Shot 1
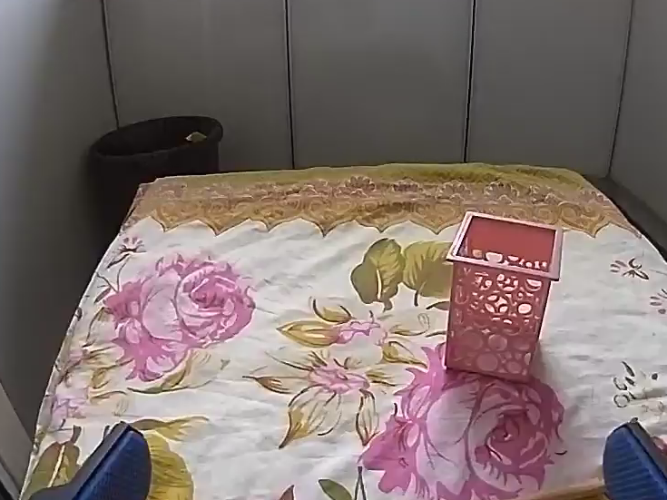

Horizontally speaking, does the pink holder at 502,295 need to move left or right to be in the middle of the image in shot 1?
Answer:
Left.
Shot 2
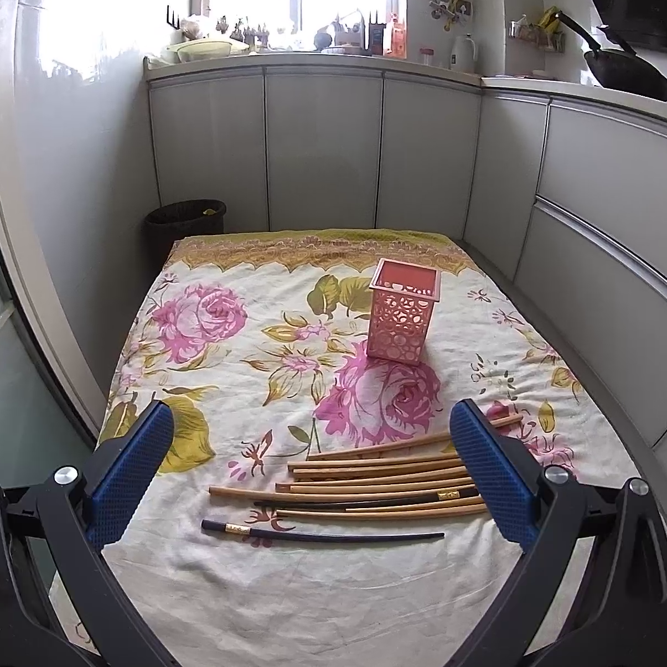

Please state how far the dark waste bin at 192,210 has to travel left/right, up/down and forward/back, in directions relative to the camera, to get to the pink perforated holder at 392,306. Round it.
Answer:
Right by 0.50 metres, then down by 0.33 metres, then back by 0.71 metres.
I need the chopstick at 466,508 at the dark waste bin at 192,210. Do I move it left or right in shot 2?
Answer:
Left.
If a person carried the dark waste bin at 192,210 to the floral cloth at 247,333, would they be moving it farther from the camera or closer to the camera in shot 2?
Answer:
Closer.
